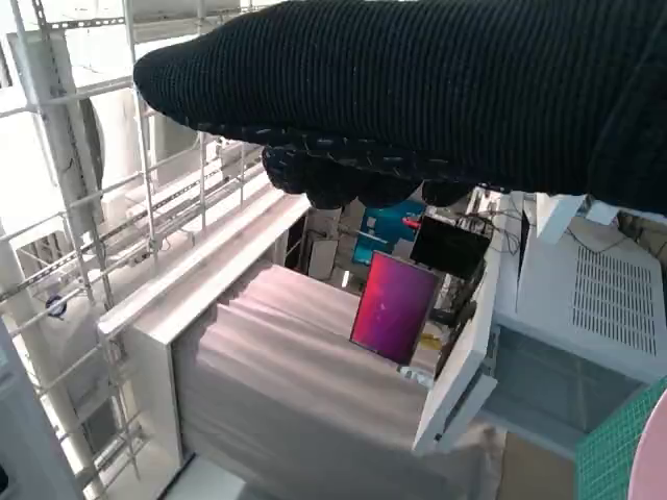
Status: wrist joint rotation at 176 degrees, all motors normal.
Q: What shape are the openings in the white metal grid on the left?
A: Roughly rectangular
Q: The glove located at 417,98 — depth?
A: The glove located at 417,98 sits about 66 millimeters away.
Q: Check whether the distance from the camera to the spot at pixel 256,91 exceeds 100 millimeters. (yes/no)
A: No.
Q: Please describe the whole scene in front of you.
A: You are looking at a bright, cluttered room with a bed covered in a pale pinkish-grey sheet and a white metal grid along the left side. Past the bed is a screen glowing red and purple, with white furniture on the right. A dark, ribbed, fabric-covered shape stretches across the top of the view.
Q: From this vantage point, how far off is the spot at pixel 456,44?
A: 63 millimeters or so.
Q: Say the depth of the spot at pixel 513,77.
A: 60 millimeters from the camera.
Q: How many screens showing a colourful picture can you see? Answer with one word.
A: One
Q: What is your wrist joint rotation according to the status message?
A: My wrist joint rotation is 176 degrees.
